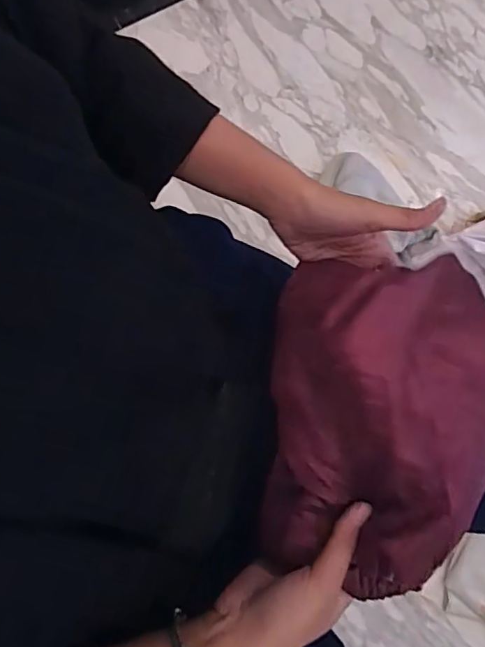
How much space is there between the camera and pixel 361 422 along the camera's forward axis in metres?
0.37

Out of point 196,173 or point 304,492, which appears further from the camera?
point 196,173

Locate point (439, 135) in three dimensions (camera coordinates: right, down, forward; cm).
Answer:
(45.0, -43.1, 118.0)

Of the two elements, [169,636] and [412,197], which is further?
[412,197]

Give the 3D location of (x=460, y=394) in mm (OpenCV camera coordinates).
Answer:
(145, 46, 358)

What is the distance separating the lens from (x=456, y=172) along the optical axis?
1175 mm

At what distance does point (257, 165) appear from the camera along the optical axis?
17.03 inches

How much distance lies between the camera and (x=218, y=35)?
1162 mm

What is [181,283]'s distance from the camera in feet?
1.32

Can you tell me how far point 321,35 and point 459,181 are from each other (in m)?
0.47

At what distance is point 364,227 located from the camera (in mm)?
429

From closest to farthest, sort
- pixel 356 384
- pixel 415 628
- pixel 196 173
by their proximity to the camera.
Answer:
pixel 356 384 → pixel 196 173 → pixel 415 628

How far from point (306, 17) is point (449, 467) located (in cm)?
117.5

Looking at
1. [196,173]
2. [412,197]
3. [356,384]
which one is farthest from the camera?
[412,197]

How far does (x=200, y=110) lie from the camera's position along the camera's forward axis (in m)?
0.44

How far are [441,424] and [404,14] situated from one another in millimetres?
1206

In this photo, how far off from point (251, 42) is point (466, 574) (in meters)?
1.17

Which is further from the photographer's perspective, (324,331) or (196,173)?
(196,173)

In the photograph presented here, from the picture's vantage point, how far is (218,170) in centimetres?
44.3

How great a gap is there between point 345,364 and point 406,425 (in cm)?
5.5

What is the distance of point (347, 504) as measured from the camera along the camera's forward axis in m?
0.40

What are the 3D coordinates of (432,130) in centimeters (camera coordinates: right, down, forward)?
(43.4, -44.3, 118.2)

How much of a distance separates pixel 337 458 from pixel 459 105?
3.589ft
